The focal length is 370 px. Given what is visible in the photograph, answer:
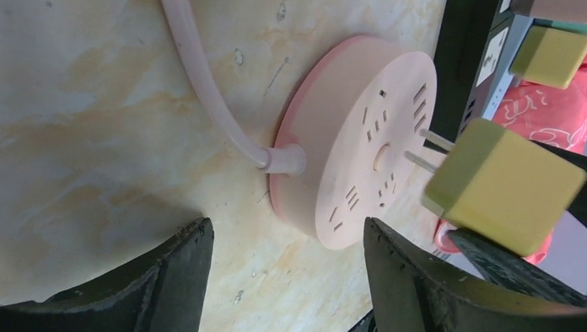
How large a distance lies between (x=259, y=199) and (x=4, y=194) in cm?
10.1

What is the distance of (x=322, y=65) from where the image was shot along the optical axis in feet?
0.52

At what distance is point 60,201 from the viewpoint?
0.10 meters

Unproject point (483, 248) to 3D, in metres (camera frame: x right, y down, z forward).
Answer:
(0.075, 0.032, 0.142)

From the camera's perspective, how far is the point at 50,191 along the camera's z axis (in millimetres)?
97

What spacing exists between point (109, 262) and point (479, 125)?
0.15m

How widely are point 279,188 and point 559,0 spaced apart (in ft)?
0.66

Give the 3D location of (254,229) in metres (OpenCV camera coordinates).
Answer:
(-0.020, 0.032, 0.180)

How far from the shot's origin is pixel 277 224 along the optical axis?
194 millimetres

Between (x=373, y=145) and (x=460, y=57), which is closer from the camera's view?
(x=373, y=145)

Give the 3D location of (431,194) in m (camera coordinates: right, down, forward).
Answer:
(0.056, 0.012, 0.148)

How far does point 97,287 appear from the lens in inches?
3.01

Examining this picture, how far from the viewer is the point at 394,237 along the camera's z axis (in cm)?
12.1

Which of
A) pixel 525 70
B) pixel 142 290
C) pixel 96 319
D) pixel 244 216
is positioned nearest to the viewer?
pixel 96 319

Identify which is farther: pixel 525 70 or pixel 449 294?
pixel 525 70

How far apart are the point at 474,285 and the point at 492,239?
7.0 cm

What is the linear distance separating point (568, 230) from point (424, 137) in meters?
0.62

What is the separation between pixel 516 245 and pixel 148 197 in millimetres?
133

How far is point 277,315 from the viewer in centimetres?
24.4

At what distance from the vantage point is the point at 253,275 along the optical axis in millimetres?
197

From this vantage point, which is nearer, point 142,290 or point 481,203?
point 142,290

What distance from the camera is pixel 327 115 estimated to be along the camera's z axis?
0.15 m

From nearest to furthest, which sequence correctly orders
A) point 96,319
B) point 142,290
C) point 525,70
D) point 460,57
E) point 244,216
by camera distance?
point 96,319, point 142,290, point 244,216, point 460,57, point 525,70
